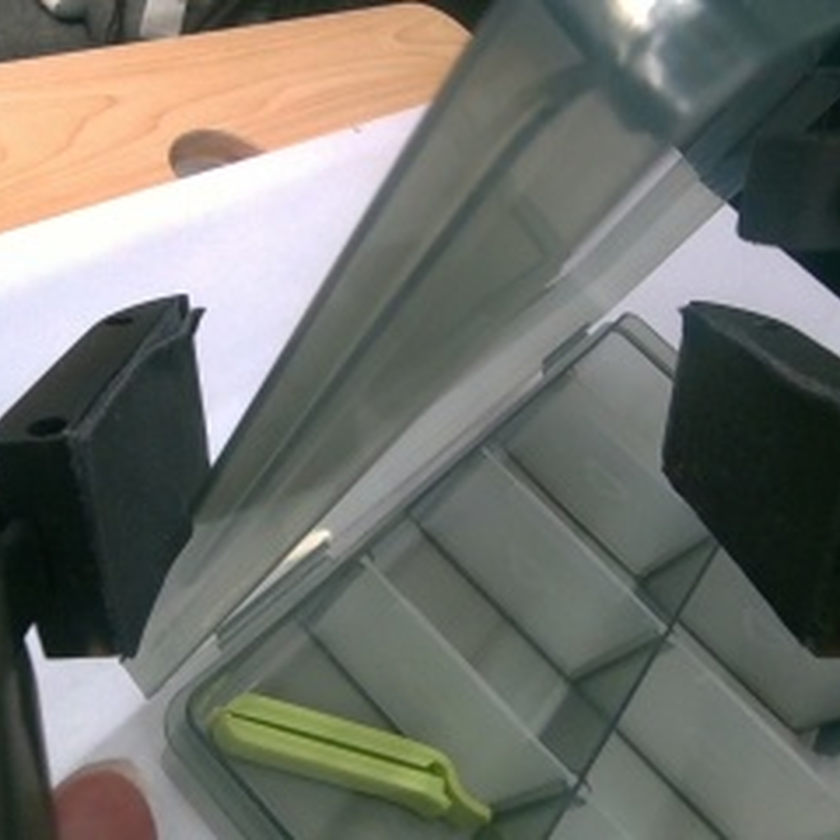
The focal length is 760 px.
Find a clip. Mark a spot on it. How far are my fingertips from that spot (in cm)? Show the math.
Where the fingertips would meet: at (422, 387), depth ≈ 10.8 cm
Clip: at (271, 733), depth ≈ 16.4 cm
Forward = object depth - fingertip depth = 16.4 - 10.8 = 5.6 cm
Right of the fingertips ≈ -3.0 cm
Down from the fingertips ≈ 7.2 cm
Straight-line distance = sqrt(forward^2 + right^2 + down^2) = sqrt(5.6^2 + (-3.0)^2 + 7.2^2) = 9.6 cm
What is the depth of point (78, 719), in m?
0.163
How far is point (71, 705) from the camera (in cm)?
16.5
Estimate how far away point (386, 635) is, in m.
0.170
